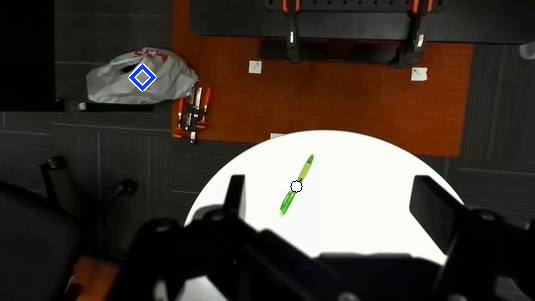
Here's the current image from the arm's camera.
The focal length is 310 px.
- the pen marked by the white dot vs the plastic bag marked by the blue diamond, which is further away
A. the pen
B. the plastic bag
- B. the plastic bag
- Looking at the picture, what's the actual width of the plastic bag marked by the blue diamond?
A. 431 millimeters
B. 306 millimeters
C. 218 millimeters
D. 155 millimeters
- C. 218 millimeters
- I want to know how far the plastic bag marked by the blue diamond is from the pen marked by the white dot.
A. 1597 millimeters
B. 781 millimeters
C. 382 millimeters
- B. 781 millimeters
